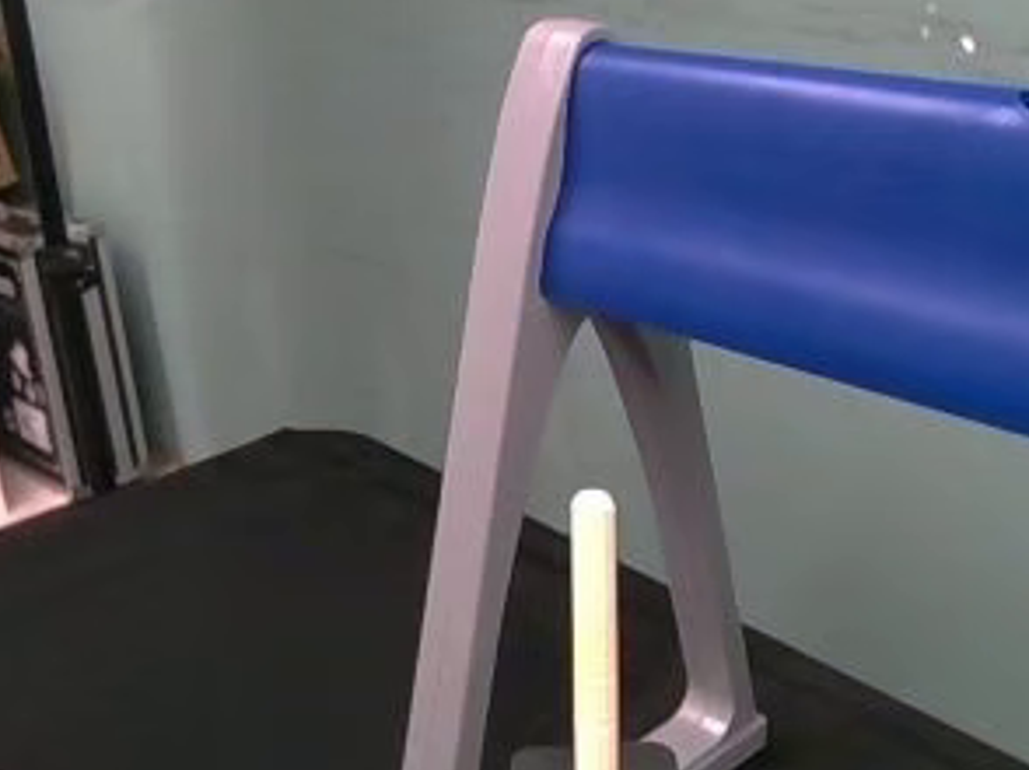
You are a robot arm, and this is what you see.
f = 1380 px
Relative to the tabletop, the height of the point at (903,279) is 0.229 m.
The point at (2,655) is 0.000 m above the tabletop.
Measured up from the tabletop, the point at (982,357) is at 0.216 m.
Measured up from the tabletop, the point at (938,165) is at 0.253 m.
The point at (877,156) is 0.253 m above the tabletop.
